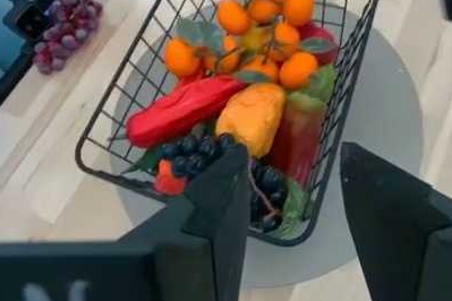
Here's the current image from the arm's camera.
What distance separates the orange wrinkled fruit at (299, 66) from the red pepper at (194, 103) (cm)? Use a full sentence.
=> Measured in 3D, the distance from the orange wrinkled fruit at (299, 66) to the red pepper at (194, 103) is 11.6 cm.
How wide is the orange wrinkled fruit at (299, 66) where the fingers would close on it (cm)? Use a full sentence.
=> In reality, the orange wrinkled fruit at (299, 66) is 4.5 cm wide.
Ignore everything else; how wide is the smooth oblong orange fruit at (235, 19) (cm)? Use a full sentence.
=> For the smooth oblong orange fruit at (235, 19), the width is 4.4 cm.
I'd like to know the width of the red pepper at (194, 103). Report lengths in cm. Use a full sentence.
=> The red pepper at (194, 103) is roughly 4.1 cm across.
How long is the red pepper at (194, 103) in actual size (cm)? Use a full sentence.
=> The longest measurement of the red pepper at (194, 103) is around 12.3 cm.
